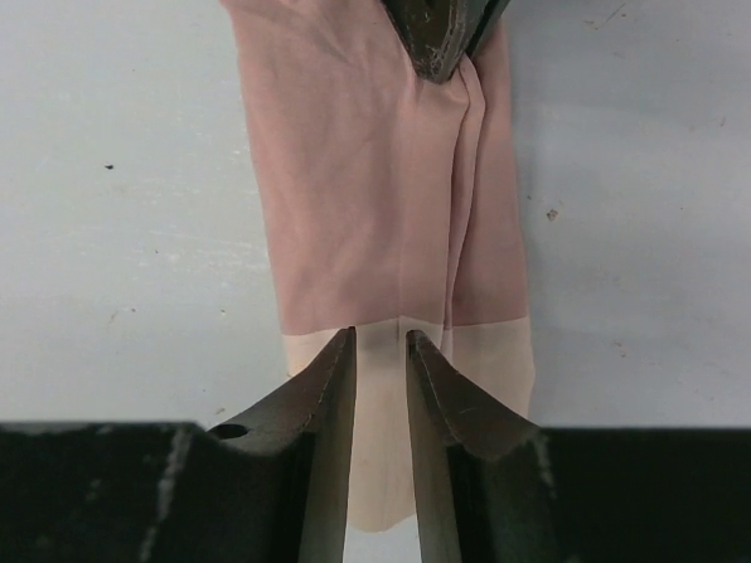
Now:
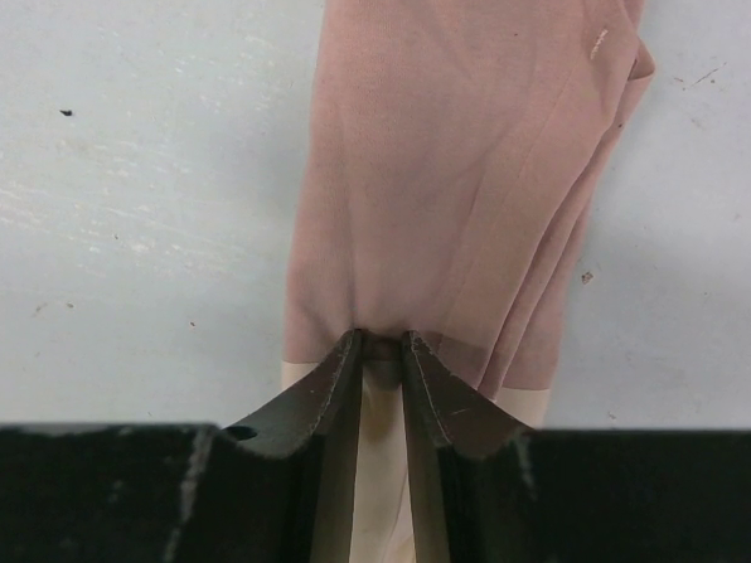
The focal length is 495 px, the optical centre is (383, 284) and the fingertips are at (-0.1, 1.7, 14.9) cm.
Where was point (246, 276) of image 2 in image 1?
[255, 265]
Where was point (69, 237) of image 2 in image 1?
[125, 257]
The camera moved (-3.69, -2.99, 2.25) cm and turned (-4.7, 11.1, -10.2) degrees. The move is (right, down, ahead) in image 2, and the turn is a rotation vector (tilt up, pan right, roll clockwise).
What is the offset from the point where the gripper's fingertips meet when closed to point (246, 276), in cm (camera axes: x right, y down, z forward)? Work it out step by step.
Match in image 1: (255, 265)
Lens distortion: small
Without the rotation = (255, 265) rotated by (4.7, -11.1, 10.2) degrees = (154, 188)
Shift in x = 154 - 246 = -92 px
Pixels from centre = 154 - 383 = -229 px
Depth = (focal length × move right - pixels from centre × move ahead) / shift = (495 × (-3.69) - (-229) × 2.25) / (-92) = (-1826.55 - (-515.25)) / (-92) = -1311.3 / (-92) = 14.3 cm
Right of the camera = (x - centre x) × depth / focal length = (246 - 383) × 14.3 / 495 = -4.0 cm
Down from the camera = (y - centre y) × depth / focal length = (276 - 284) × 14.3 / 495 = -0.2 cm
From the fingertips = (right, down, depth) - fingertips = (-4.0, -0.2, 14.3) - (-0.1, 1.7, 14.9) = (-3.9, -1.9, -0.6) cm
Between the fingers? maybe
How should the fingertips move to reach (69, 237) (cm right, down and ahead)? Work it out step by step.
Match in image 1: (125, 257)
Lens distortion: small
Without the rotation = (125, 257) rotated by (4.7, -11.1, 10.2) degrees = (-2, 148)
Shift in y = 148 - 237 = -89 px
Pixels from centre = 148 - 284 = -136 px
Depth = (focal length × move down - pixels from centre × move ahead) / shift = (495 × (-2.99) - (-136) × 2.25) / (-89) = (-1480.05 - (-306)) / (-89) = -1174.05 / (-89) = 13.2 cm
Right of the camera = (x - centre x) × depth / focal length = (69 - 383) × 13.2 / 495 = -8.4 cm
Down from the camera = (y - centre y) × depth / focal length = (237 - 284) × 13.2 / 495 = -1.3 cm
From the fingertips = (right, down, depth) - fingertips = (-8.4, -1.3, 13.2) - (-0.1, 1.7, 14.9) = (-8.3, -3.0, -1.7) cm
Between the fingers? no
